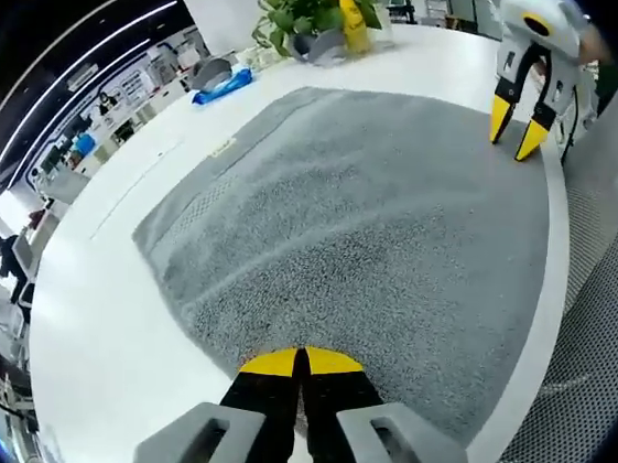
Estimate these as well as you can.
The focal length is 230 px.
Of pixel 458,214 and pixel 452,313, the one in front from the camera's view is pixel 452,313.
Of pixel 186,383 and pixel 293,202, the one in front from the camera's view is pixel 186,383.
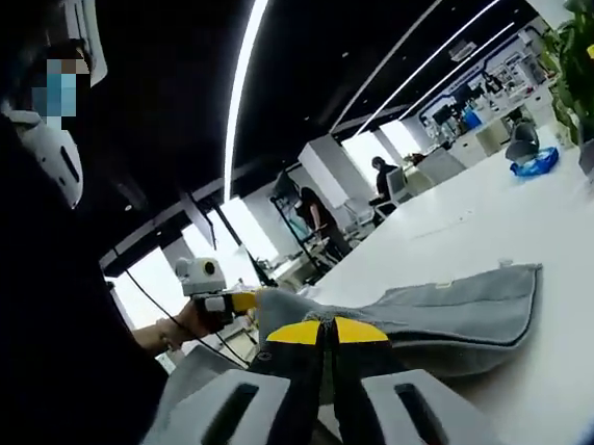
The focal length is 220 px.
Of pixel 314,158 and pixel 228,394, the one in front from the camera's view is pixel 228,394.
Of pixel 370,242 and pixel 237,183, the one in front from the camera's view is pixel 370,242.
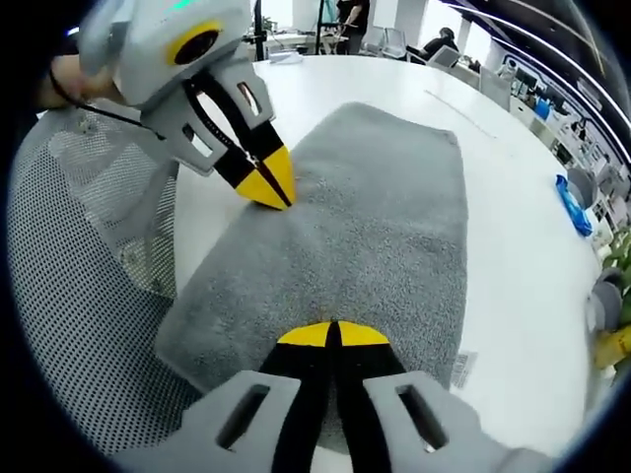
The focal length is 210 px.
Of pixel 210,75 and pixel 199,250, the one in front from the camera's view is pixel 210,75.
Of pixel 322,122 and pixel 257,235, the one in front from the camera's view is pixel 257,235.
